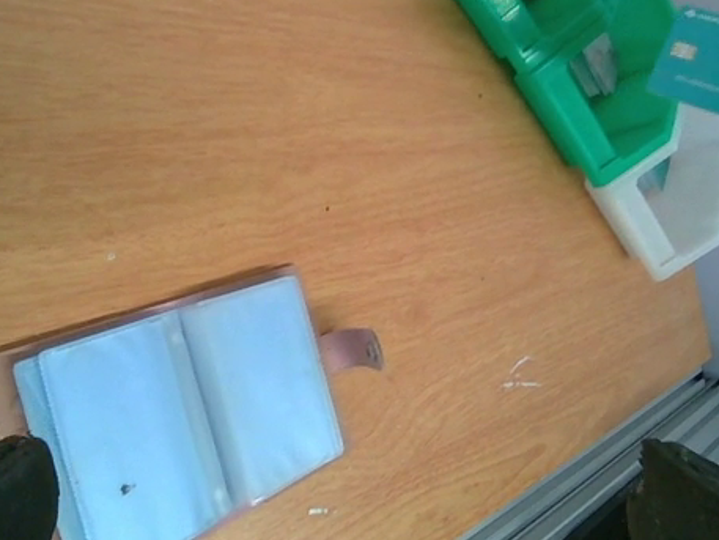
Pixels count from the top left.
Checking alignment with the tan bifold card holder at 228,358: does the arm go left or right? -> Should be left.
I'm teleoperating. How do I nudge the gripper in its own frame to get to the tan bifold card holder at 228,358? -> It's 5.3 cm to the left, 9.3 cm down and 16.1 cm forward in the gripper's frame.
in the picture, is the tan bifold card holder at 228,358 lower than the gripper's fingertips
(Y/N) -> N.
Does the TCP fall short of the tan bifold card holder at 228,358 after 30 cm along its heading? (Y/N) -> N.
